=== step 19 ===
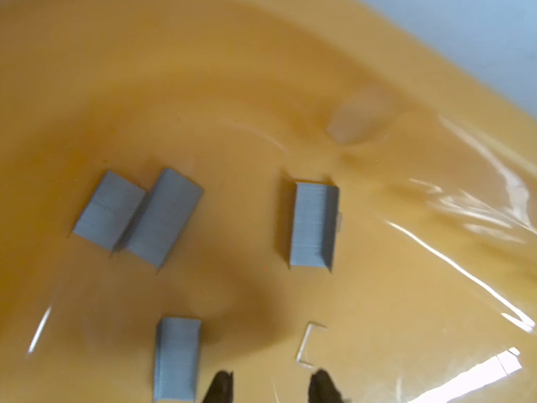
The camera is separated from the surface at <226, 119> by 0.099 meters.
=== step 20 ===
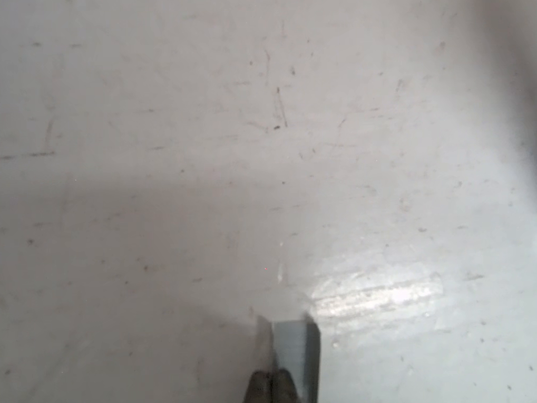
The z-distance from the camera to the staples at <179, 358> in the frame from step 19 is 0.111 meters.
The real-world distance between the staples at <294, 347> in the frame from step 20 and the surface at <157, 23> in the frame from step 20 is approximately 0.084 meters.
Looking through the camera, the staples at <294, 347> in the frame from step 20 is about 0.099 meters away.
